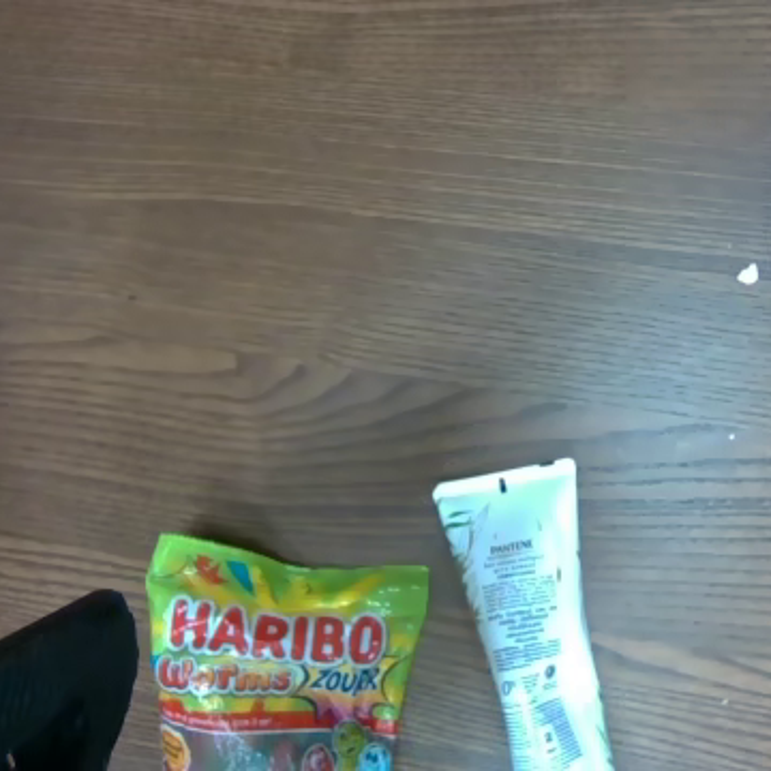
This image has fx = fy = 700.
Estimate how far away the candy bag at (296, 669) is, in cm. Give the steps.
Real size ~ 12.6 cm
Opposite edges: (153, 650), (406, 684)
Apparent size = sqrt((406 - 153)**2 + (684 - 650)**2) = 255 px
Distance = focal length * real size / apparent size = 700 * 12.6 / 255 = 34.6 cm
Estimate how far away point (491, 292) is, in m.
0.389
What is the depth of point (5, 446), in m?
0.400
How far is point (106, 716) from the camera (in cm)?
9.0
